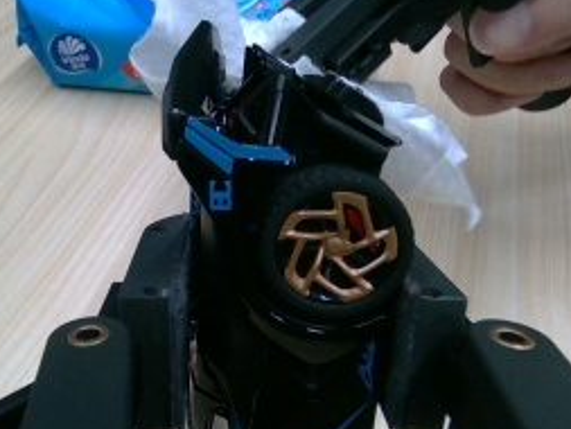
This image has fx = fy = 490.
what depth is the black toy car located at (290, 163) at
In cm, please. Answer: 7.6
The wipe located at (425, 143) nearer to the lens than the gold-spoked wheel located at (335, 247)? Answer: No
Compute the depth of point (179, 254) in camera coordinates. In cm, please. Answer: 8.5
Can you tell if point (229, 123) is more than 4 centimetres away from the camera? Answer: Yes
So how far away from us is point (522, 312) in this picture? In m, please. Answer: 0.229
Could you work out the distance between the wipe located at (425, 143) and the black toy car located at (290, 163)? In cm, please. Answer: 9.2
